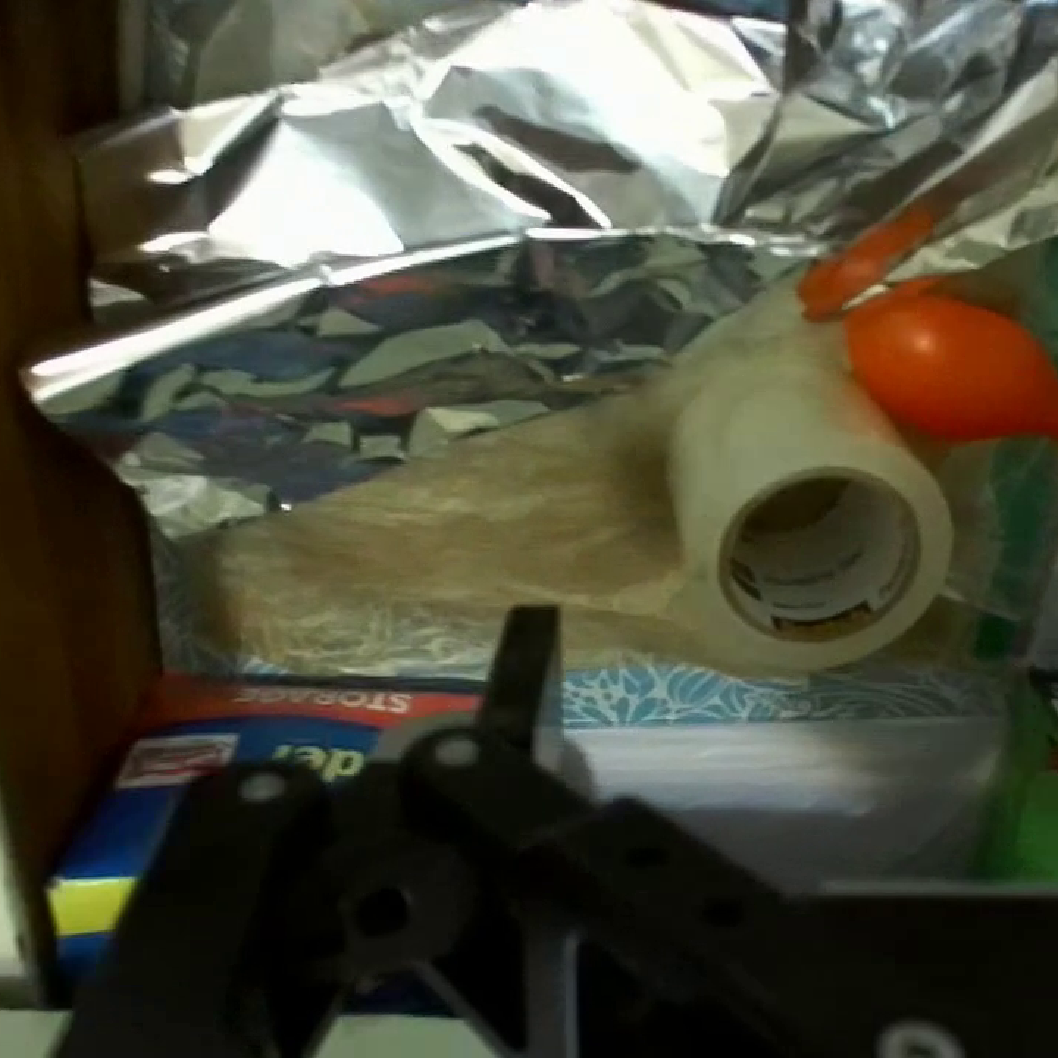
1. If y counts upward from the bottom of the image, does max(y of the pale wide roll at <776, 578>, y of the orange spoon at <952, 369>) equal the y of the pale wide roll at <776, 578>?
no
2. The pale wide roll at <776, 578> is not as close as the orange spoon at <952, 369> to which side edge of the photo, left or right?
right
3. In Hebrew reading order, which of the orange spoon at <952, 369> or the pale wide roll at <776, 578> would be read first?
the orange spoon
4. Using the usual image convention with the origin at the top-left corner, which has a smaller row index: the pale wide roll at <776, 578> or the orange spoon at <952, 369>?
the orange spoon
